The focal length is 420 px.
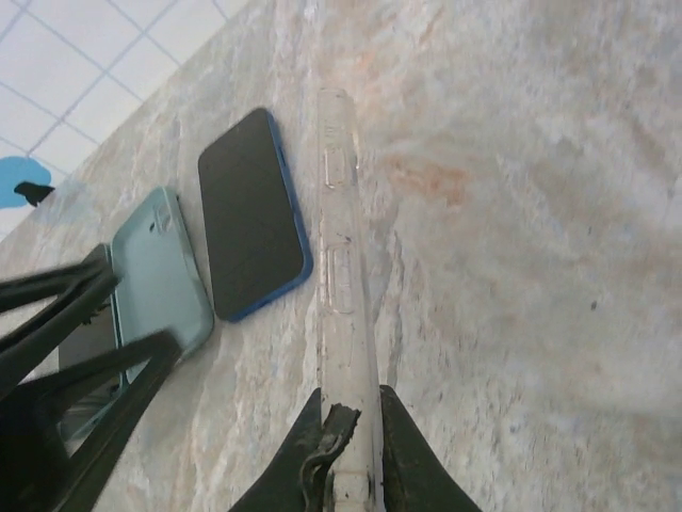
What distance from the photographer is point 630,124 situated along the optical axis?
0.564ft

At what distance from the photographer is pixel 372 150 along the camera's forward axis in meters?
0.242

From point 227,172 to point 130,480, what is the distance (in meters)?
0.206

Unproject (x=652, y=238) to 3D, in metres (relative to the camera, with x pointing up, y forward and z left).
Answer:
(0.007, 0.154, -0.114)

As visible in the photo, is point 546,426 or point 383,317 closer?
point 546,426

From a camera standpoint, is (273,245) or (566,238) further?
(273,245)

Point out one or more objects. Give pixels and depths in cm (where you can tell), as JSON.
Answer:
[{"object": "blue-edged phone", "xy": [250, 213], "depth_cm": 26.6}, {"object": "pale teal case", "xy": [161, 277], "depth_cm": 30.5}, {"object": "clear phone case", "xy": [339, 236]}]

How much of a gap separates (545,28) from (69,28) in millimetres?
412

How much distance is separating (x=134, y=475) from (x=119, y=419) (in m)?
0.116

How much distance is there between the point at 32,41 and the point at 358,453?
48.7 cm

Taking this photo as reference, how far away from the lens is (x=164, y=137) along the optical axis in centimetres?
38.5

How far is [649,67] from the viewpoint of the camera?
176 mm

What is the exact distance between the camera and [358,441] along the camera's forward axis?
0.269ft

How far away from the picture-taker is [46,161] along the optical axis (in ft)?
1.568

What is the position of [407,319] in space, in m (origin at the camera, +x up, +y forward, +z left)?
(-0.029, 0.193, -0.029)

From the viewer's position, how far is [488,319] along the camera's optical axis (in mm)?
174

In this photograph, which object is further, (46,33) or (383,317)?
(46,33)

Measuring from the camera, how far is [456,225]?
197 millimetres
